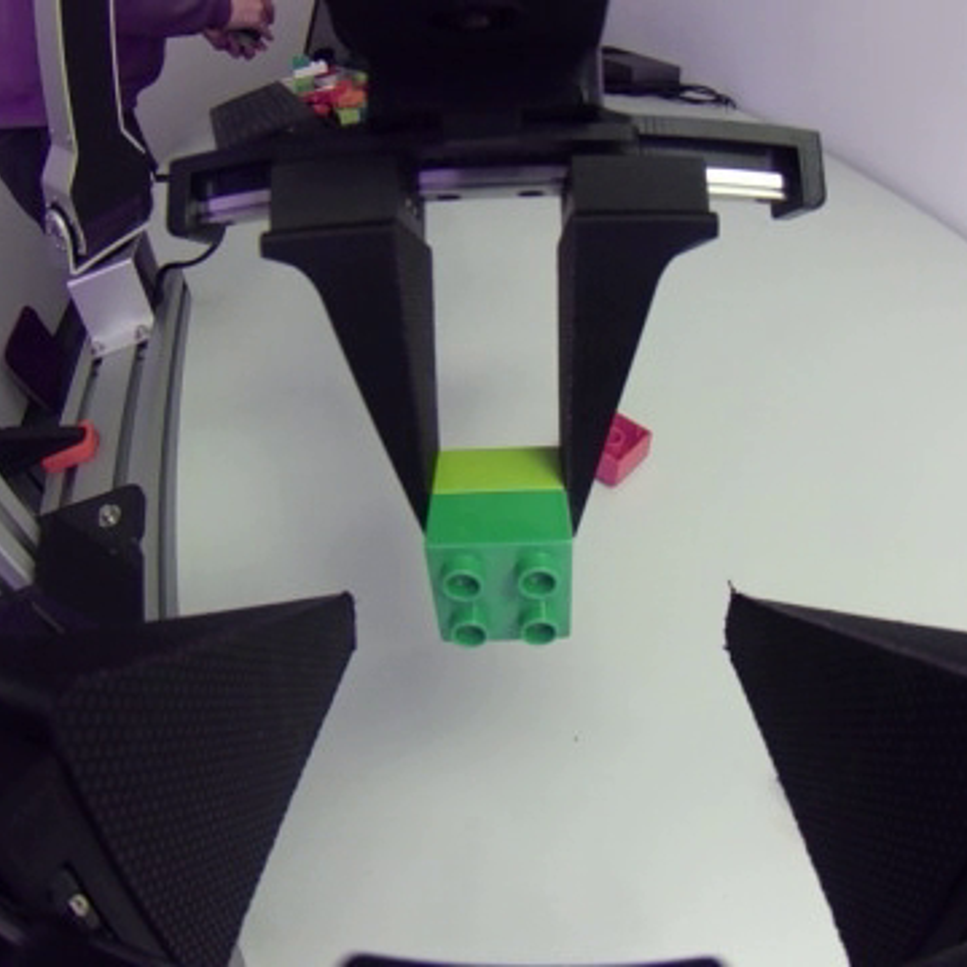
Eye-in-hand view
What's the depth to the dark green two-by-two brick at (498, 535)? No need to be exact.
13 centimetres
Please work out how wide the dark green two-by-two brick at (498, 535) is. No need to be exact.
3 centimetres
